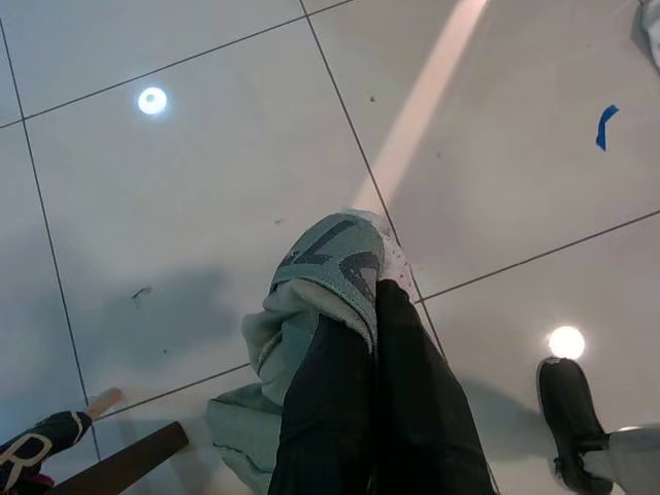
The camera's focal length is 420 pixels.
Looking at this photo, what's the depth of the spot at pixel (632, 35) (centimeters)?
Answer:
About 75.3 centimeters.
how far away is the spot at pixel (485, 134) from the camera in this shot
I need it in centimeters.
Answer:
The depth is 72.8 centimeters.
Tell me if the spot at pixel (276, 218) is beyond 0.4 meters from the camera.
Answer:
yep
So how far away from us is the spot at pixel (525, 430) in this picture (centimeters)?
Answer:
Looks like 63.6 centimeters.
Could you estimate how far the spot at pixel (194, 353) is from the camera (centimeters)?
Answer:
The spot at pixel (194, 353) sits about 68.7 centimeters away.
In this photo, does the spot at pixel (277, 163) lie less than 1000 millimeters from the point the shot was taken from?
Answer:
yep
